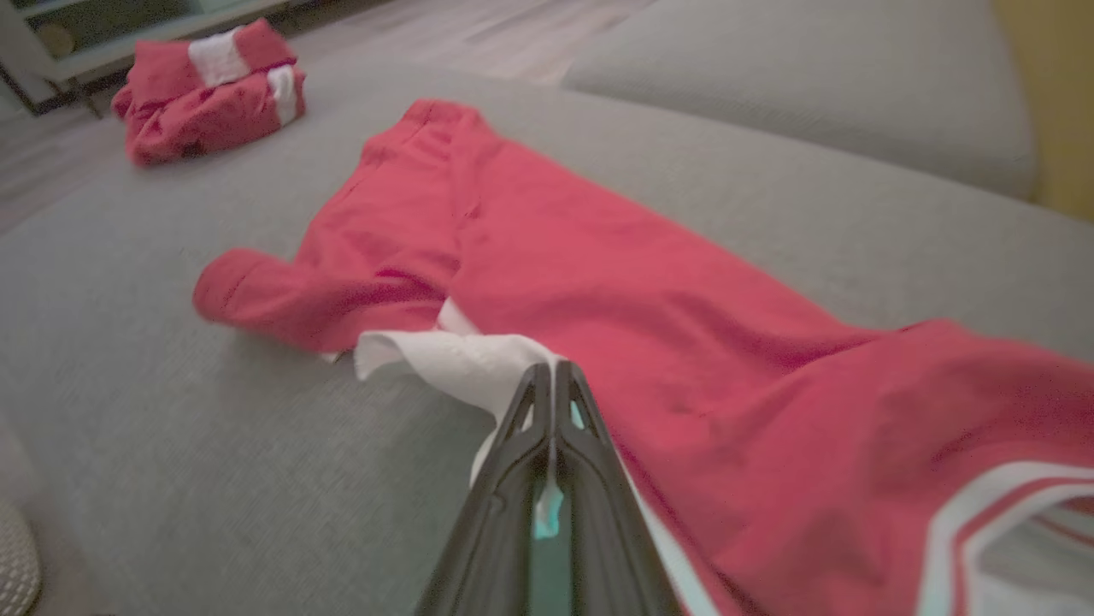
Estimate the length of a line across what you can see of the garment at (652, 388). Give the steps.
True span ~ 31.1 cm
Edge pixels: (303, 242), (1002, 534)
Span in pixels = sqrt((1002 - 303)**2 + (534 - 242)**2) = 758 px
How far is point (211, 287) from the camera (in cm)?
19.5
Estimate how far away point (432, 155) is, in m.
0.30
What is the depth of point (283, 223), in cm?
27.2
